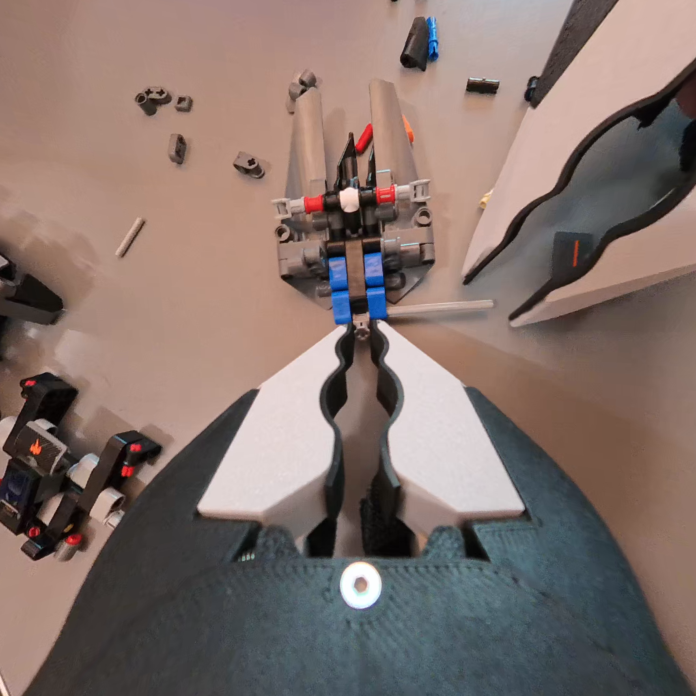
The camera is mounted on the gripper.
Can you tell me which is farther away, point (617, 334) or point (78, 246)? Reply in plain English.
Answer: In terms of distance to the camera, between point (617, 334) and point (78, 246) the larger belongs to point (78, 246).
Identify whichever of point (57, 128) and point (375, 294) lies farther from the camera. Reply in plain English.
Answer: Of the pair point (57, 128) and point (375, 294), the one farther out is point (57, 128).
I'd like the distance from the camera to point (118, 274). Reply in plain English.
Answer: Point (118, 274) is at a depth of 18.6 centimeters.
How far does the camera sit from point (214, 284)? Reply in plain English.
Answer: Judging by eye, point (214, 284) is 17.7 centimeters from the camera.
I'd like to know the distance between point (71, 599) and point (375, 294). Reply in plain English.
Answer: The distance separating point (71, 599) and point (375, 294) is roughly 20.3 centimeters.
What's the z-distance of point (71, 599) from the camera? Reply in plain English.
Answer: The depth of point (71, 599) is 15.8 centimeters.
